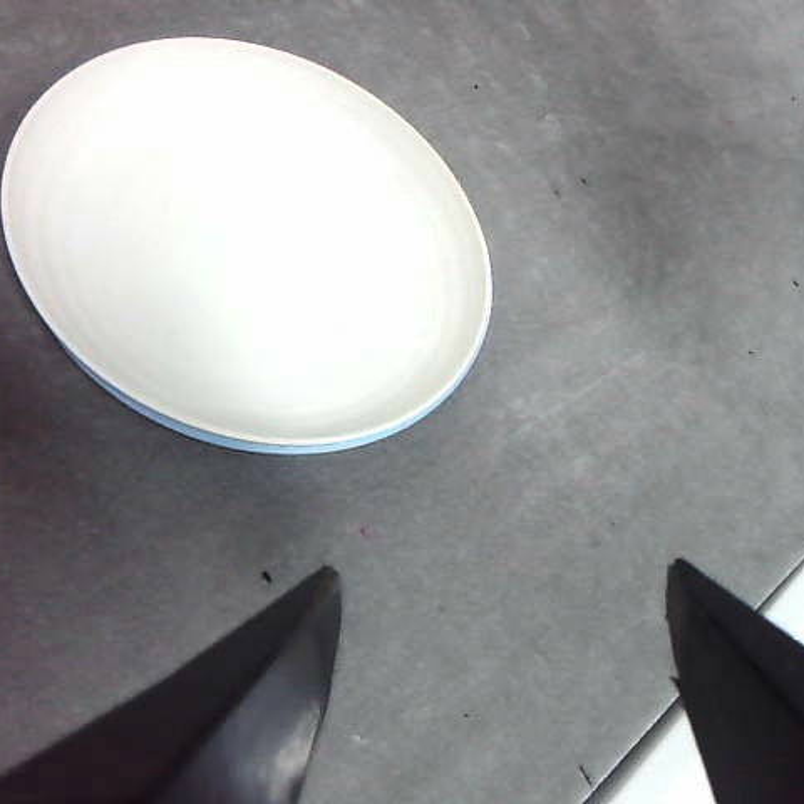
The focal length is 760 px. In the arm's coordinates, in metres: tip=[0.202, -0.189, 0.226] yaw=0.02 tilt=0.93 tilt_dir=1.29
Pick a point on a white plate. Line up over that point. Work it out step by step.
White plate: at (245, 235)
Spot straight below the gripper: (310, 732)
Gap right in the picture ≈ -0.059 m
Gap up in the picture ≈ 0.210 m
Picture right, in the arm's axes = (cos(yaw), sin(yaw)) = (cos(0.02), sin(0.02)) = (1.000, 0.020)
Picture up, in the arm's axes = (-sin(yaw), cos(yaw)) = (-0.020, 1.000)
Move = gap right × picture right + gap up × picture up = -0.059 × (1.000, 0.020) + 0.210 × (-0.020, 1.000) = (-0.063, 0.209) m
New position = tip + move = (0.202, -0.189) + (-0.063, 0.209) = (0.139, 0.020) m
Distance to move = √((-0.063)² + 0.209²) = 0.218 m
Lined up to begin with (within 0.02 m)? 0.218 ≥ 0.02, so no
